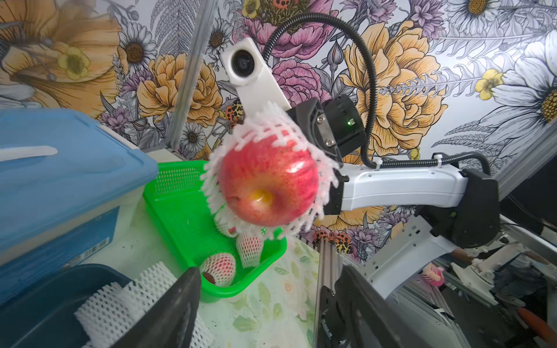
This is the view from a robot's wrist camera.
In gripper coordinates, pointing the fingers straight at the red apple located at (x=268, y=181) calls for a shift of 0.002 m left and 0.036 m up.
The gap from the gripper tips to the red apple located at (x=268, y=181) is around 0.045 m.
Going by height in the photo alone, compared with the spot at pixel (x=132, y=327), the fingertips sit higher.
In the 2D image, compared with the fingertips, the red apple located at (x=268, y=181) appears higher.
